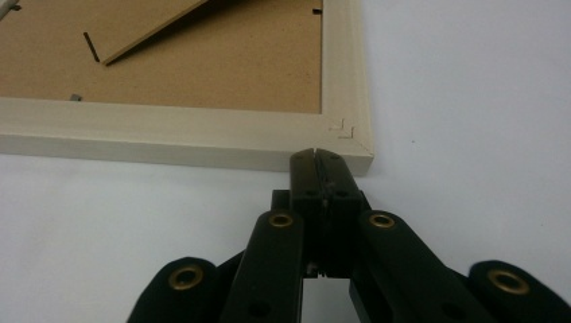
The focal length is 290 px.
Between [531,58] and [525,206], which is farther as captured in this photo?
[531,58]

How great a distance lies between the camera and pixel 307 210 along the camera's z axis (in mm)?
77

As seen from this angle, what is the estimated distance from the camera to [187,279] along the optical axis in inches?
2.30

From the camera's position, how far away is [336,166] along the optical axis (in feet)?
0.304

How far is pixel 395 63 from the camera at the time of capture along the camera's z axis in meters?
0.186

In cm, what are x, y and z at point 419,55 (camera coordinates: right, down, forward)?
(8.8, -6.9, 19.0)

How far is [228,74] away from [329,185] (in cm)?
11.9

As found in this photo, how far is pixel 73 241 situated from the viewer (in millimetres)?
128

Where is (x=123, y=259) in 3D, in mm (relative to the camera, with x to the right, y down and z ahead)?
(-69, 42, 124)

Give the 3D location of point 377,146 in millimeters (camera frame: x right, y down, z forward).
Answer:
(49, -8, 153)

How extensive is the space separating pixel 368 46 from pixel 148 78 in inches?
5.55

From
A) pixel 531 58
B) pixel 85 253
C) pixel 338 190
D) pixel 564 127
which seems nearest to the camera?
pixel 338 190

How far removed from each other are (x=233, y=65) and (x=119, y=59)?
73 mm

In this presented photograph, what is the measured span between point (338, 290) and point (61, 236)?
0.122m

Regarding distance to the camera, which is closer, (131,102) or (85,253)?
(85,253)

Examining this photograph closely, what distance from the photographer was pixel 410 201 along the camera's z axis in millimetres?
137

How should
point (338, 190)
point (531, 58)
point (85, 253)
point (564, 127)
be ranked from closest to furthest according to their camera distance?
point (338, 190) → point (85, 253) → point (564, 127) → point (531, 58)

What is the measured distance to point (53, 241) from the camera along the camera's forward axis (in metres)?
0.128

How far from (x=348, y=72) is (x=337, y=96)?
0.024 m

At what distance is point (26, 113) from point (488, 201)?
0.222 m

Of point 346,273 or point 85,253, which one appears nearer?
point 346,273

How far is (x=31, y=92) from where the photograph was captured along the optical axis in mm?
169

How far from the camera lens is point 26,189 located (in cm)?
14.1
